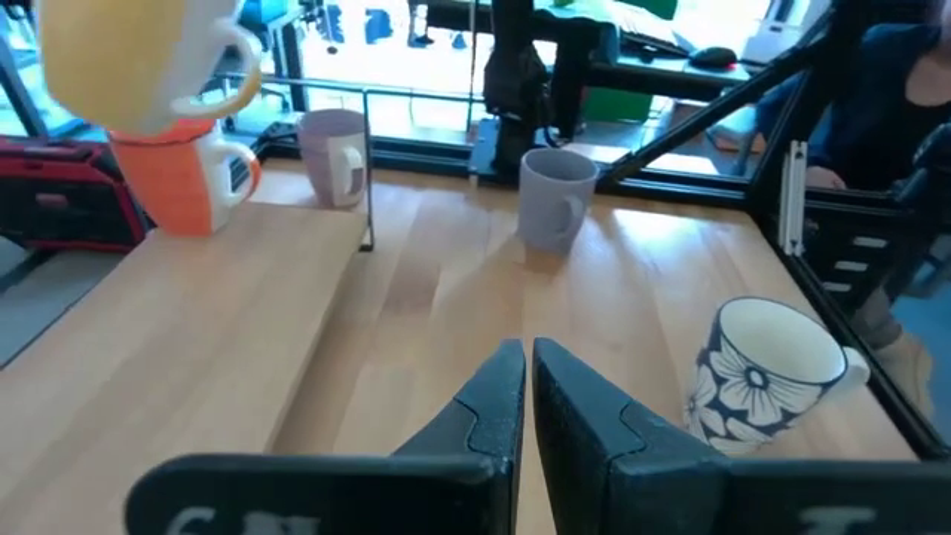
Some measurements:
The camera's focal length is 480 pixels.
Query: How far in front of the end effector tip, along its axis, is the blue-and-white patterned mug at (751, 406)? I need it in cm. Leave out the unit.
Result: 18.1
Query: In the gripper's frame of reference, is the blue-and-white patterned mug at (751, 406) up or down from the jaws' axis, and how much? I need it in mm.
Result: down: 143
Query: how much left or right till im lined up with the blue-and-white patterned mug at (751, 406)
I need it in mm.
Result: right: 175
